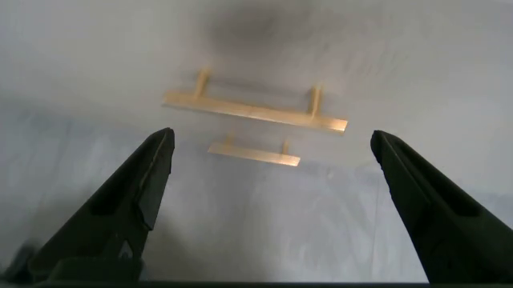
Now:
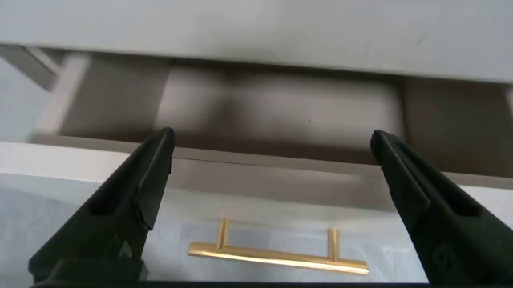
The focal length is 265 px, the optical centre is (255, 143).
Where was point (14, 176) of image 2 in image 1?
out of view
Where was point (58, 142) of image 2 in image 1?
out of view
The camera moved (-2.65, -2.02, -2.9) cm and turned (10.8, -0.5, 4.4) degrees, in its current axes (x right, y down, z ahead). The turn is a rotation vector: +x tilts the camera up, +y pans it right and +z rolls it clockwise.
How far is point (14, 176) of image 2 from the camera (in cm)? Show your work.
In image 1: out of view, so can't triangulate
Estimated depth ≈ 16.4 cm
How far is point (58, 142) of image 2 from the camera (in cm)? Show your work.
In image 1: out of view, so can't triangulate
Estimated depth ≈ 18.0 cm
